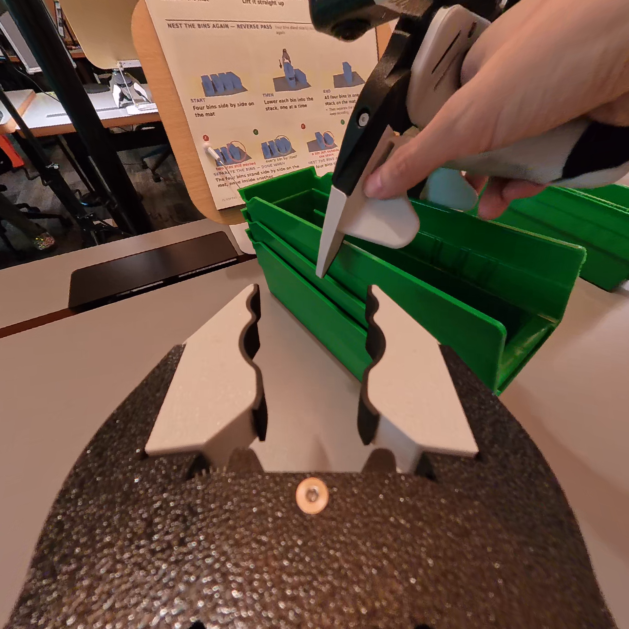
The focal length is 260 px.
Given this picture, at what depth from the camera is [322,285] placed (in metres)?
0.247

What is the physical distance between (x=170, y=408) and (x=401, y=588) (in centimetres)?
6.2

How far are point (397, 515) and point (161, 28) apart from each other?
17.61 inches

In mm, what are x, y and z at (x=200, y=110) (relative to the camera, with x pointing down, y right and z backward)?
(-243, -136, -314)

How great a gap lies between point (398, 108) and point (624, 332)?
432mm

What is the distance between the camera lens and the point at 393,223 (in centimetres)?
16.0

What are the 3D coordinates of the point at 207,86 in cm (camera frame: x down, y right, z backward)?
(-26.8, -12.5, -31.0)

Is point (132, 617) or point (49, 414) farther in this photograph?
point (49, 414)

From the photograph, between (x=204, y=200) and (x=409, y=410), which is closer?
(x=409, y=410)

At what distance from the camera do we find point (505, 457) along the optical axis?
60 millimetres

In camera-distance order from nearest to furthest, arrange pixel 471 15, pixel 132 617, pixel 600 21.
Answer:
pixel 132 617 < pixel 600 21 < pixel 471 15

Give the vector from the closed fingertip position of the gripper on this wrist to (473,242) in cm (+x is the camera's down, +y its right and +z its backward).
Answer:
(-4.3, 12.7, -5.8)

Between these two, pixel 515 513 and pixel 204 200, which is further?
pixel 204 200

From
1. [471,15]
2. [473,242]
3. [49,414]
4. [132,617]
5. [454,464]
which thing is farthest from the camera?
[49,414]

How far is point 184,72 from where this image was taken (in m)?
0.298

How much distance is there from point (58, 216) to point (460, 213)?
2609 millimetres

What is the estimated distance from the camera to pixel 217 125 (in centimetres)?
32.5

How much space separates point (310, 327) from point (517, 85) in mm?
269

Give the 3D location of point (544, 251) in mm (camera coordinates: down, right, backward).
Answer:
(-43, 155, -177)

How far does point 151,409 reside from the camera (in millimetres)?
70

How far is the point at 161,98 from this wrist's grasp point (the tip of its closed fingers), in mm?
322

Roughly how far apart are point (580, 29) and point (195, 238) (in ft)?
1.707

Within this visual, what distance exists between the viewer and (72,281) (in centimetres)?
42.0

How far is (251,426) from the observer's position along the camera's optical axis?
7.1 centimetres

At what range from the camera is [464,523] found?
0.152ft

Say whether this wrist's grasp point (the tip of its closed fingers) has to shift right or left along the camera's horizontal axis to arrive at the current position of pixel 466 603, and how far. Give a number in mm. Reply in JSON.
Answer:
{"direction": "right", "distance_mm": 22}

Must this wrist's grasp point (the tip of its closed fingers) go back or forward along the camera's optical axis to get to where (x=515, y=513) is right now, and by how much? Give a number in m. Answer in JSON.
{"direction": "back", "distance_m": 0.102}
